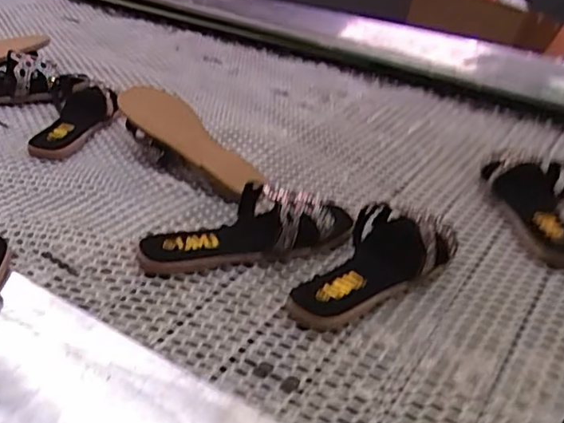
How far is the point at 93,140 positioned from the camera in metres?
0.881

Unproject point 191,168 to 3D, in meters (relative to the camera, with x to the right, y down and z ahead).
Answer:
(-0.122, -0.056, 0.796)

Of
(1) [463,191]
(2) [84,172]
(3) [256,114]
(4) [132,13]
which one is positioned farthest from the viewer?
(4) [132,13]

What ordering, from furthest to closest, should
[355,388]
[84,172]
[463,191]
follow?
[463,191]
[84,172]
[355,388]

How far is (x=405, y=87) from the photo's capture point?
44.87 inches

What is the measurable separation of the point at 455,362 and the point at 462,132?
1.817ft

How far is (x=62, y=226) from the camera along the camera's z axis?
2.155ft

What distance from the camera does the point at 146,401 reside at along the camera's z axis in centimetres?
44.9

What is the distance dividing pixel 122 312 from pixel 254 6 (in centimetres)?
103.8

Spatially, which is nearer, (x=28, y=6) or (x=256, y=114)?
(x=256, y=114)

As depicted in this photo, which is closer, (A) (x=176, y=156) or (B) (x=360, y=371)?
(B) (x=360, y=371)

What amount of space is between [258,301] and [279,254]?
0.227 ft

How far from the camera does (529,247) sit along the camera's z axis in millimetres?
732

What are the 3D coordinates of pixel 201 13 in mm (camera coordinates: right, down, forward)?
(-189, -436, 1391)

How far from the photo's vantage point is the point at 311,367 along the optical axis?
0.530m

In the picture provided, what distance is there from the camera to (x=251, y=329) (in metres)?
0.563

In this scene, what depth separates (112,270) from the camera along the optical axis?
0.615 meters

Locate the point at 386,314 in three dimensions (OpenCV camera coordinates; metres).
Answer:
(0.098, 0.103, 0.600)

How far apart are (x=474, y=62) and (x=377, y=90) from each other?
233 mm

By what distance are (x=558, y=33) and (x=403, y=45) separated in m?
1.091

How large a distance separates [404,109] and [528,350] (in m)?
0.564

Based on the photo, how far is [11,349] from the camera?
474mm

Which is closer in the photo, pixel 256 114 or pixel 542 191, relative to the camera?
pixel 542 191
